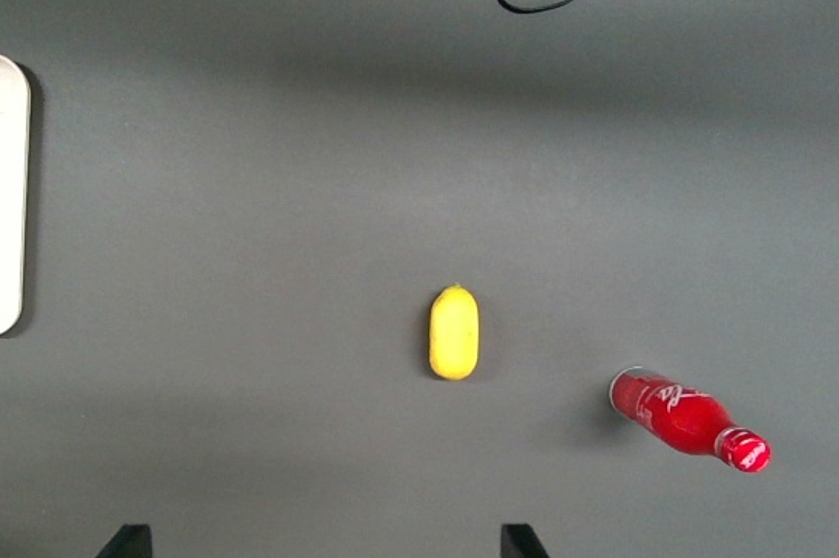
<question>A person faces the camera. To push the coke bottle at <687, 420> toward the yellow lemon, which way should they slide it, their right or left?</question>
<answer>right</answer>
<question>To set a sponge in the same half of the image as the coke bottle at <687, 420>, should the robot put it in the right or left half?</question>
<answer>right</answer>
